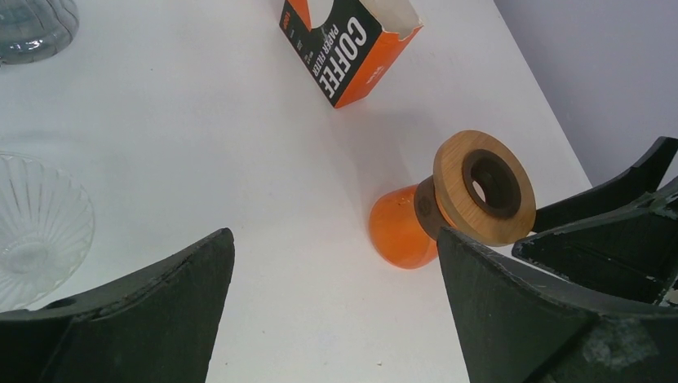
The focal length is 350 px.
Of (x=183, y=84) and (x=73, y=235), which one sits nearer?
(x=73, y=235)

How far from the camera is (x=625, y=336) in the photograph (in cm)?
5.3

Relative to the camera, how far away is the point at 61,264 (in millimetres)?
261

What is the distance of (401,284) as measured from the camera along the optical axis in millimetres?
377

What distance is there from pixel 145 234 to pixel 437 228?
0.248m

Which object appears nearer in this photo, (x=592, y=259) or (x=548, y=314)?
(x=548, y=314)

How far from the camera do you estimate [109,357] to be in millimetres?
69

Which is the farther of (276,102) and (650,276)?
(276,102)

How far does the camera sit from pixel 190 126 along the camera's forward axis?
344 millimetres

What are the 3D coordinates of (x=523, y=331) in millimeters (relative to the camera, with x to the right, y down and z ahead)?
(43, 33, 81)

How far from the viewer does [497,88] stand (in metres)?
0.596

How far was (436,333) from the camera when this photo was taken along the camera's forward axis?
1.227 feet

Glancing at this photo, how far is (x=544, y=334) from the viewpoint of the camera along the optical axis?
0.239 ft

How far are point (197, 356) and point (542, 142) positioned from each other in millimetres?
638

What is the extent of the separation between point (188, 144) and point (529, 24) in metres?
0.714

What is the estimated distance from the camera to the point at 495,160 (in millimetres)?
294

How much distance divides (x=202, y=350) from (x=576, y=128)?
0.764 m

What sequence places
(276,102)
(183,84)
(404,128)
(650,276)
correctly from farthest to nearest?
(404,128) > (276,102) > (183,84) > (650,276)

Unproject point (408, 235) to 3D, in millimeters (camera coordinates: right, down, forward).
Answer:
(67, 43, 340)

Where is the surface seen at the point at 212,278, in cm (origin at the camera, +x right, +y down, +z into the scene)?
(-4.5, 3.1, 12.4)

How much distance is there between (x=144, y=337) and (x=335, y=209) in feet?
0.982

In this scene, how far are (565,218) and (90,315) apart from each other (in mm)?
329

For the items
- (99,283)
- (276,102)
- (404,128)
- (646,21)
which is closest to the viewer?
(99,283)
